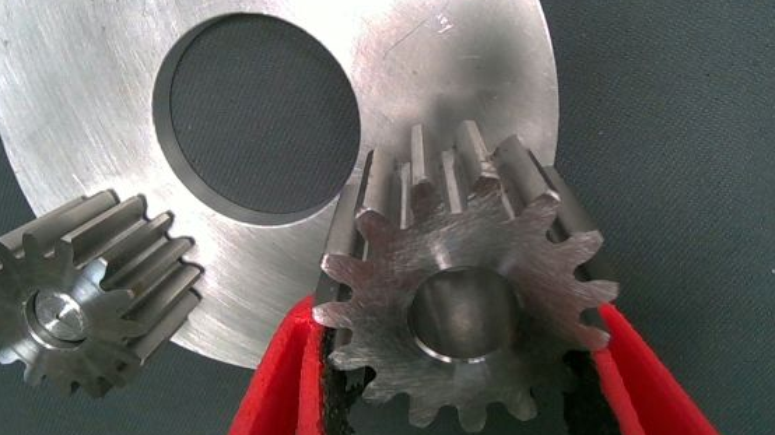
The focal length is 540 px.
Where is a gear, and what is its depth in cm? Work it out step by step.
Location: (462, 312)
Endpoints: (361, 184), (549, 381)
Span in the image = √((549 − 361)² + (381 − 184)²) = 272 px
Physical span ≈ 3.9 cm
Distance from the camera = focal length × physical span / span in the image = 540 × 3.9 / 272 = 7.7 cm
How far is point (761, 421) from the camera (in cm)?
14.4
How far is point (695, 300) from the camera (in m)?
0.135
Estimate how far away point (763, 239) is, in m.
0.129
